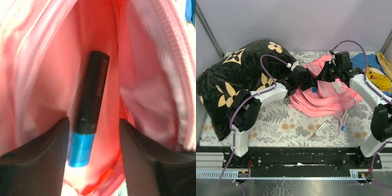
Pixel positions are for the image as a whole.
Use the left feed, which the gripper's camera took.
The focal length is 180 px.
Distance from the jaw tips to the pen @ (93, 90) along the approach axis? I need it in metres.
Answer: 0.019 m or so.
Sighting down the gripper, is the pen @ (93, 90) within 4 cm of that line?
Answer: yes
